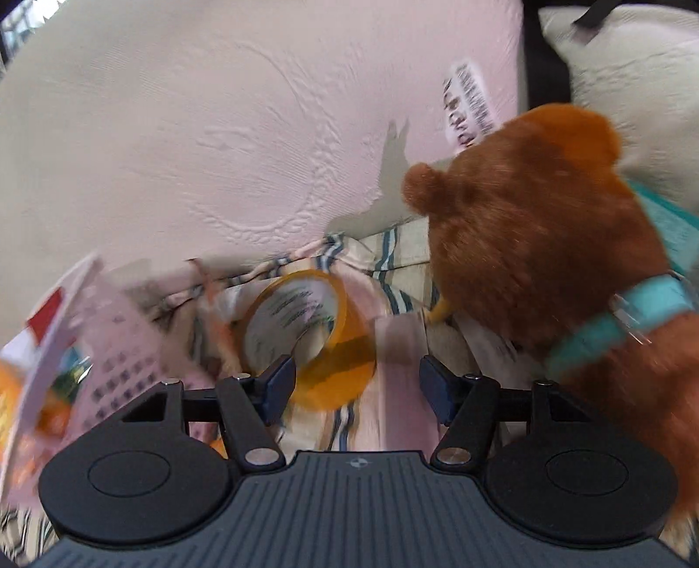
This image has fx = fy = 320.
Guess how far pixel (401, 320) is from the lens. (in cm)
The depth is 25cm.
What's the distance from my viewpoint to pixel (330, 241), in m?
Close to 0.30m.
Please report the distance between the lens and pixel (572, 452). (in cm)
The depth is 5cm.
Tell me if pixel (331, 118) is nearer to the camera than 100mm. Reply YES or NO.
NO
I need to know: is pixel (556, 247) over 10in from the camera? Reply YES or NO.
NO
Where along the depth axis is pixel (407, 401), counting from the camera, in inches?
The camera is 8in from pixel (407, 401).
